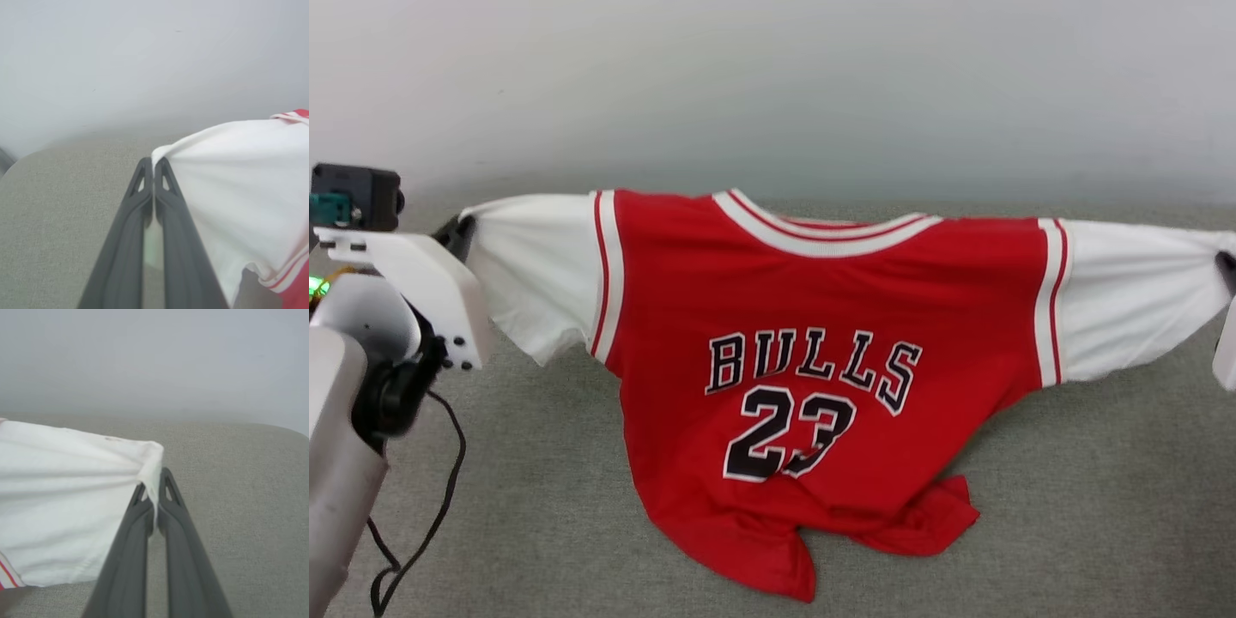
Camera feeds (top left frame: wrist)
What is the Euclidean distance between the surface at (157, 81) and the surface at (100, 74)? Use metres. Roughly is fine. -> About 0.14 metres apart.
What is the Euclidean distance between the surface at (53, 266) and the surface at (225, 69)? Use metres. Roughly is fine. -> About 0.51 metres apart.
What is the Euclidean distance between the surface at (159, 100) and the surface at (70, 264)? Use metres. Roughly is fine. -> About 0.41 metres apart.
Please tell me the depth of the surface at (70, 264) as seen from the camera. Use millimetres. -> I'd say 290 millimetres.
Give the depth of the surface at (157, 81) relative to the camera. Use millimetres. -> 515 millimetres or so.
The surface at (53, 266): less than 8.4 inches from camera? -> No
